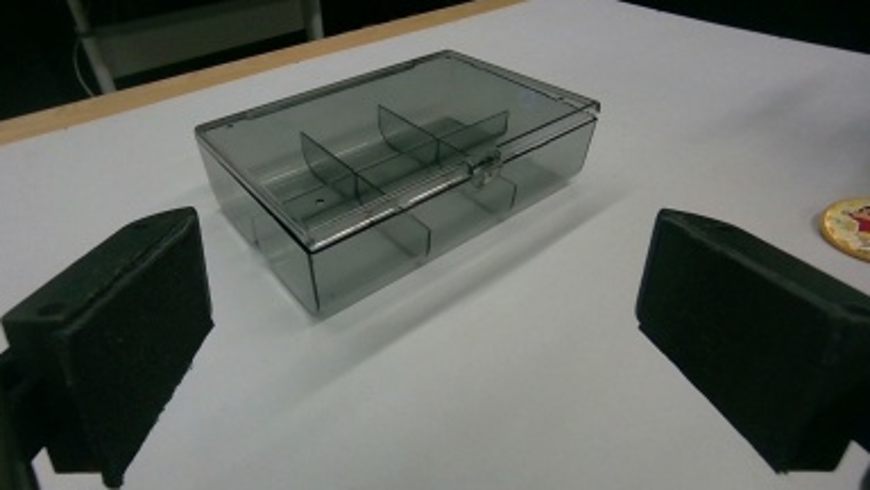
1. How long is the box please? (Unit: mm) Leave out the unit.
202
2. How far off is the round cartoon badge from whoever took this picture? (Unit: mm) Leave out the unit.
253
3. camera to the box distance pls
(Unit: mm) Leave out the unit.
306
